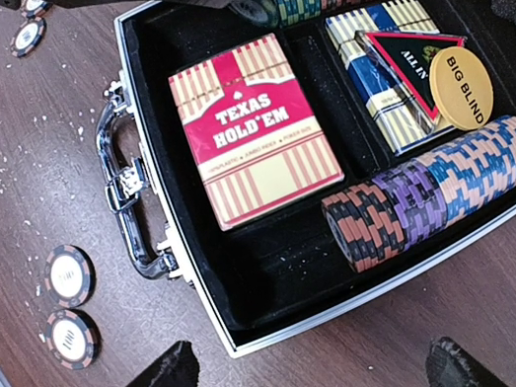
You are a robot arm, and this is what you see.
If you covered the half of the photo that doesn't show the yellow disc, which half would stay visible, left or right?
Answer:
Right
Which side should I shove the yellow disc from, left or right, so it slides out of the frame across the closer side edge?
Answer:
Left
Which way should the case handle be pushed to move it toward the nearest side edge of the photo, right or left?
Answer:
Left
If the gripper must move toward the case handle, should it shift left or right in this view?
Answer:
Left
